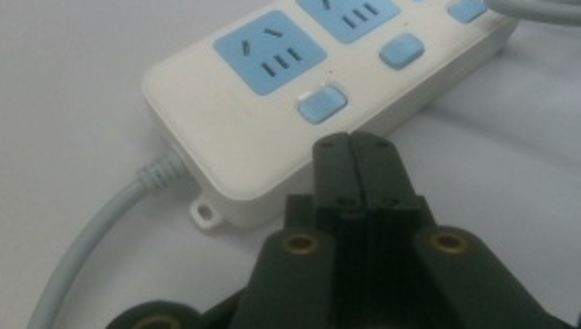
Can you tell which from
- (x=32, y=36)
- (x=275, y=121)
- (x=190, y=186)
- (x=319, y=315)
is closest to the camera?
(x=319, y=315)

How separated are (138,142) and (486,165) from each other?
0.482ft

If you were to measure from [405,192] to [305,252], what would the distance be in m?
0.026

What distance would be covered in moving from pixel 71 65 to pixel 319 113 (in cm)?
12.3

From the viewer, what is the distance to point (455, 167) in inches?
7.39

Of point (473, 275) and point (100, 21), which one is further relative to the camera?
point (100, 21)

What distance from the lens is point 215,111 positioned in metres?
0.164

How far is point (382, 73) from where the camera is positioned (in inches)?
6.82

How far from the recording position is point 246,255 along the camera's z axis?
17.0 cm

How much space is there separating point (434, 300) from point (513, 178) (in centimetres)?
14.2

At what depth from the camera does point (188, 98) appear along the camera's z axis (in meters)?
0.166

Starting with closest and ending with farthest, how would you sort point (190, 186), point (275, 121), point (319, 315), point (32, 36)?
point (319, 315) < point (275, 121) < point (190, 186) < point (32, 36)

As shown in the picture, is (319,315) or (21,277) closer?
(319,315)

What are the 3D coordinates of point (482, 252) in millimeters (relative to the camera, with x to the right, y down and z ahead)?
(30, 14, 69)

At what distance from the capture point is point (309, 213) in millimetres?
89

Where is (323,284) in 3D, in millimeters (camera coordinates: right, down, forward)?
(5, 17, 65)

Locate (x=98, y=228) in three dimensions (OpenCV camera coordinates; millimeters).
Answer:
(-66, 22, 160)

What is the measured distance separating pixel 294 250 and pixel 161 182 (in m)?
0.102

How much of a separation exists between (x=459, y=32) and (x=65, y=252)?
0.563 feet

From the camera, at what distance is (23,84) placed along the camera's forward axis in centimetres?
20.5

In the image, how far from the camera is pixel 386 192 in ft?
0.285

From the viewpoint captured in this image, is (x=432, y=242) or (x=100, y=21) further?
(x=100, y=21)

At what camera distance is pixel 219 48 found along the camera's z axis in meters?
0.177
